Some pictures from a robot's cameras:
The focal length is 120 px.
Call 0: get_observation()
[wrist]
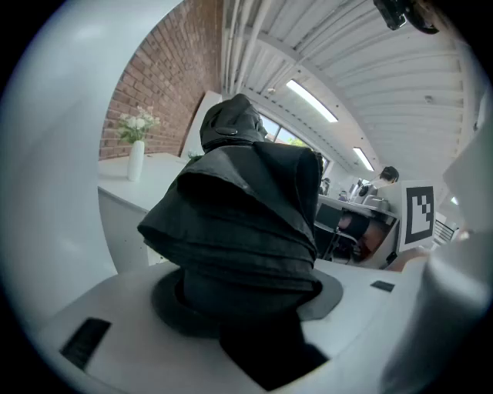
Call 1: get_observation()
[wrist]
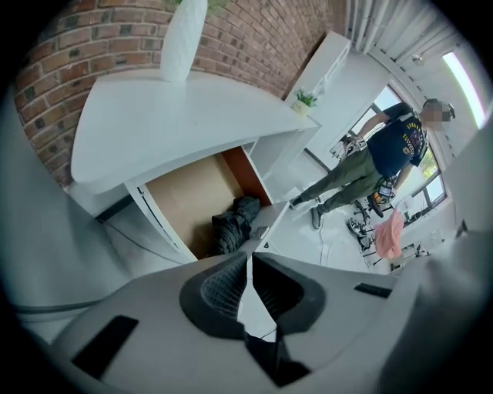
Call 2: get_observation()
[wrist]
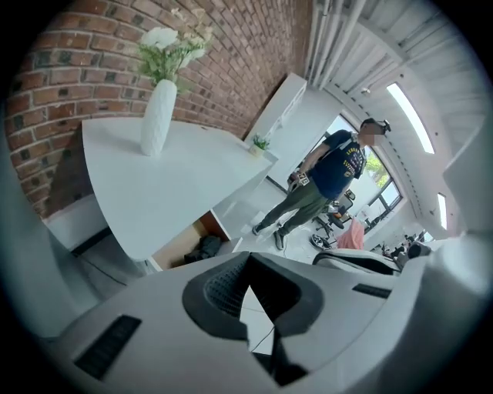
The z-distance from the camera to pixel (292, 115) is 2.25 m.
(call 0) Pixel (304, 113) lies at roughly 2.67 m from the camera.
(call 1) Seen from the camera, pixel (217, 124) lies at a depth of 0.12 m.
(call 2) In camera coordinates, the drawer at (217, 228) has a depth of 0.50 m.
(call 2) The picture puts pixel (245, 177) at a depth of 0.53 m.
